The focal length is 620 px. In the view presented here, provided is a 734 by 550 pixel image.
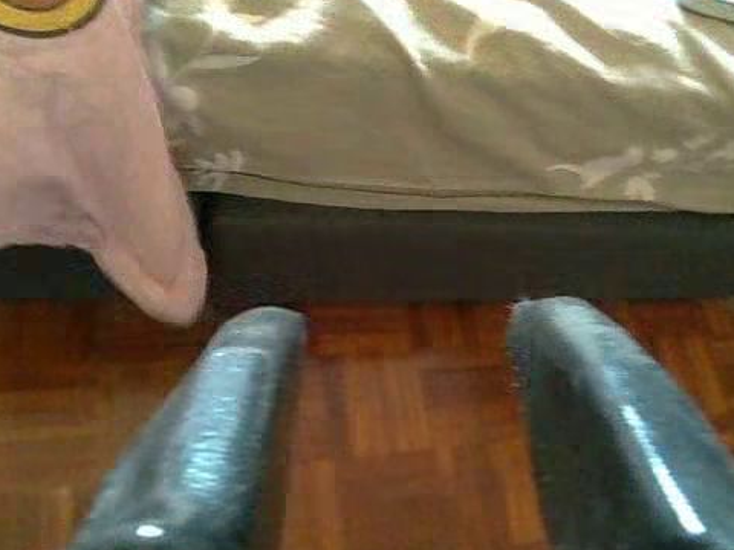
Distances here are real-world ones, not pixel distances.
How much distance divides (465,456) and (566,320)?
792mm

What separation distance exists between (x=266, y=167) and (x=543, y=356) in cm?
49.2

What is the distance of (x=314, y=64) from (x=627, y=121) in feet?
1.001

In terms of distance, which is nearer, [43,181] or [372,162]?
[43,181]

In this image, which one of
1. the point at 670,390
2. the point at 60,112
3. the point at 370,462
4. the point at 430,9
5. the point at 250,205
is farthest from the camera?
the point at 370,462

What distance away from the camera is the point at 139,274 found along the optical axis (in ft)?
1.827

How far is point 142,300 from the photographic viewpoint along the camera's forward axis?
1.917 ft

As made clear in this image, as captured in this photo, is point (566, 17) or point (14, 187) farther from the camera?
point (566, 17)

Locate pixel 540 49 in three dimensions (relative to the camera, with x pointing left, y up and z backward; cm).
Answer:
(-14.9, 19.4, -53.3)

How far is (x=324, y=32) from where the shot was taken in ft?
1.571

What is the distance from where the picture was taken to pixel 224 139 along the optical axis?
1.683ft

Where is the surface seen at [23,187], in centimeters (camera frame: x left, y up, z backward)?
(26.5, 6.8, -46.7)

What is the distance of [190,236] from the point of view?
0.564 metres

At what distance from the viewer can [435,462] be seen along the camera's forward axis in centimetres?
81.8

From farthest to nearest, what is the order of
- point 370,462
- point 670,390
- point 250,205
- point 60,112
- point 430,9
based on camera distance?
point 370,462
point 250,205
point 430,9
point 60,112
point 670,390

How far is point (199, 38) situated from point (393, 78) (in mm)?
156

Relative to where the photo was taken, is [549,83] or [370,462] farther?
[370,462]

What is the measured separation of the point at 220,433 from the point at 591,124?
0.588 metres

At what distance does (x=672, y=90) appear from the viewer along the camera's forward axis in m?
0.568

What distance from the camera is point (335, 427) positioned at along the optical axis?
0.798 m

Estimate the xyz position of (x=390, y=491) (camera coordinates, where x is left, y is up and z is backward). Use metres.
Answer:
(-0.029, -0.281, -0.789)

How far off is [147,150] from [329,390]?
43.7cm

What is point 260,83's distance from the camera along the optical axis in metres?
0.482
